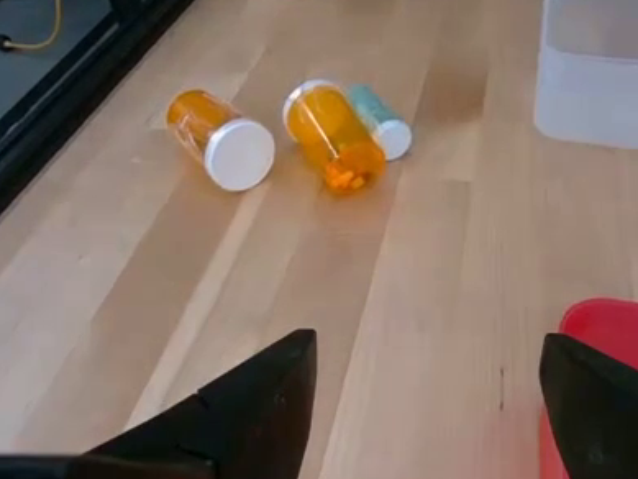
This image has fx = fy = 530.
> Which sits in front relative to the camera, point (x=405, y=389) or point (x=602, y=194)?
Point (x=405, y=389).
> How far off is point (x=225, y=474) from point (x=602, y=194)?
325 millimeters.
> Assess if point (x=556, y=471) is at a larger distance from the camera than point (x=587, y=184). (Y/N)
N.
> Please report the distance between the lens and point (x=184, y=102).
358 millimeters.
> Please tell me whether point (x=9, y=353) or point (x=225, y=474) is farther from the camera.
Point (x=9, y=353).
> Estimate the true distance between point (x=9, y=353) and point (x=405, y=389).
202 millimeters.
